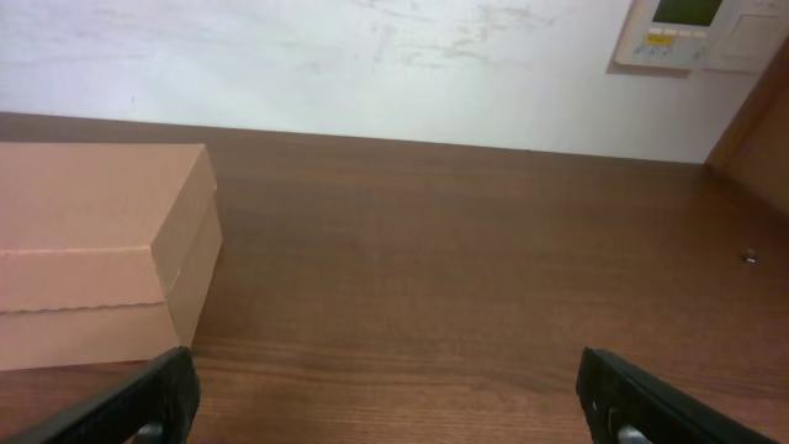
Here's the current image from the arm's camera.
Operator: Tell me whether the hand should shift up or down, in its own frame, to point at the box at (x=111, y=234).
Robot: down
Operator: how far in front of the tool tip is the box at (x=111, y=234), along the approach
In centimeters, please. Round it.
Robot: 12 cm
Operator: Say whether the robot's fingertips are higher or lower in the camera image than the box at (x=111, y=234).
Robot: lower
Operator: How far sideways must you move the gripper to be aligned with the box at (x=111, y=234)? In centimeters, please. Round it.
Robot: left: 16 cm
